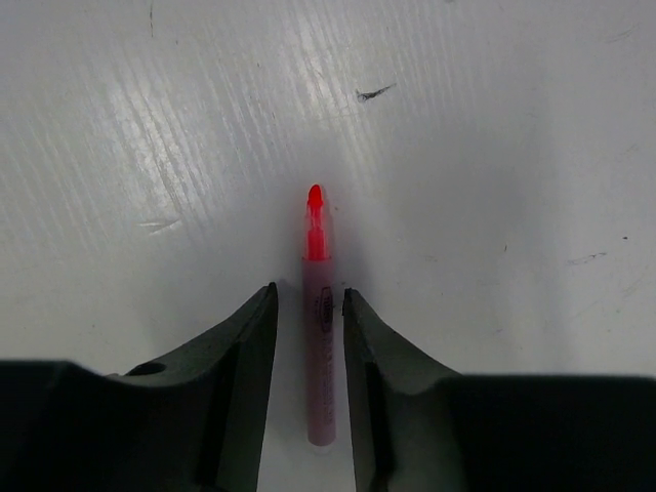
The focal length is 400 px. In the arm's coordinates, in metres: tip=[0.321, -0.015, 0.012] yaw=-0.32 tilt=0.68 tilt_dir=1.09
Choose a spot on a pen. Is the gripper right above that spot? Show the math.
Pen: pixel (318, 260)
Spot straight below the gripper: (310, 295)
Error right in the picture ≈ 0.003 m
Error up in the picture ≈ 0.014 m
Picture right, in the arm's axes = (cos(yaw), sin(yaw)) = (cos(-0.32), sin(-0.32)) = (0.949, -0.315)
Picture up, in the arm's axes = (-sin(yaw), cos(yaw)) = (0.315, 0.949)
Move = error right · picture right + error up · picture up = 0.003 · (0.949, -0.315) + 0.014 · (0.315, 0.949) = (0.007, 0.012) m
Goal = tip + move = (0.321, -0.015) + (0.007, 0.012) = (0.328, -0.003) m
Distance to move = √(0.007² + 0.012²) = 0.014 m
Lined up (within 0.02 m)? 0.014 < 0.02, so yes
